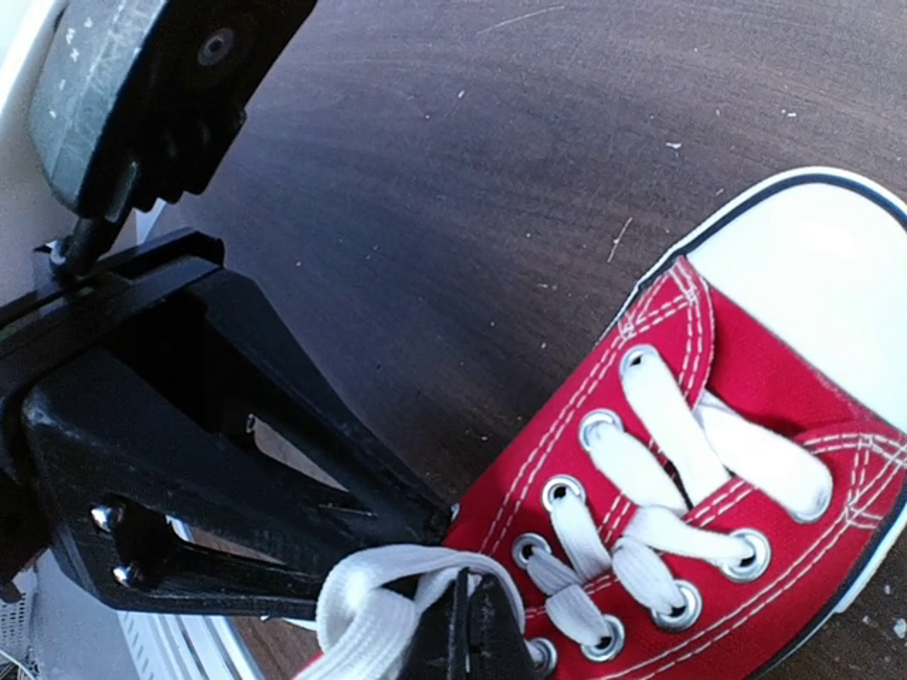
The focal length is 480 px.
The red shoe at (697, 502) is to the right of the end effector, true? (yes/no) yes
